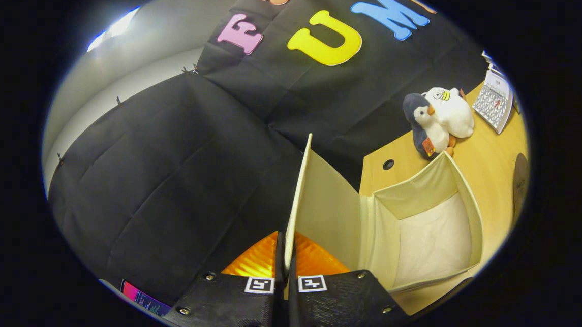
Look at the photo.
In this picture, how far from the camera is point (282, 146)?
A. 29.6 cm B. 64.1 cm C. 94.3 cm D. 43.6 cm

C

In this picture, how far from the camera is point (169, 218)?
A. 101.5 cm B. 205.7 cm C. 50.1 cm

C

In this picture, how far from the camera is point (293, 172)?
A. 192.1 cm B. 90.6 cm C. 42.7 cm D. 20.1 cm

B

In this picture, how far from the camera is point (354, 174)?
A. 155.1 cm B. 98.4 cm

B

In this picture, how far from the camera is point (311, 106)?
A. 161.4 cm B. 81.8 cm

B

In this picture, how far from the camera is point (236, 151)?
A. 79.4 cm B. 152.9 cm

A

